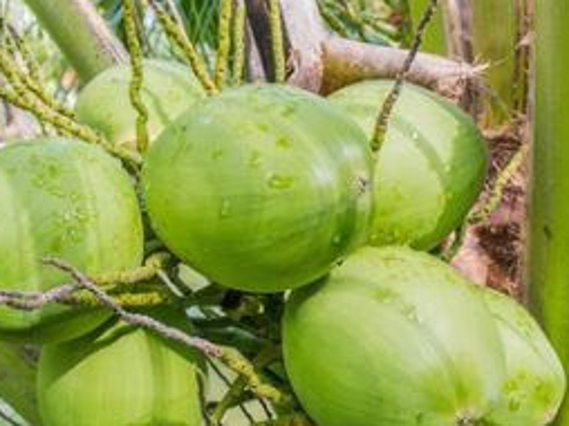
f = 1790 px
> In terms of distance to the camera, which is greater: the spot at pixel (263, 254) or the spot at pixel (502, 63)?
spot at pixel (502, 63)
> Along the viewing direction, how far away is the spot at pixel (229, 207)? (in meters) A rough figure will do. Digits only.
1.6
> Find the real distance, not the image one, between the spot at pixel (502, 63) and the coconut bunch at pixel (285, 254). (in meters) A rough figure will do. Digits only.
0.6
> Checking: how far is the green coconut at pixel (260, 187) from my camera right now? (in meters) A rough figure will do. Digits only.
1.6
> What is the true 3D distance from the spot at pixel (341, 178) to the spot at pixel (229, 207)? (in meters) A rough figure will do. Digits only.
0.1
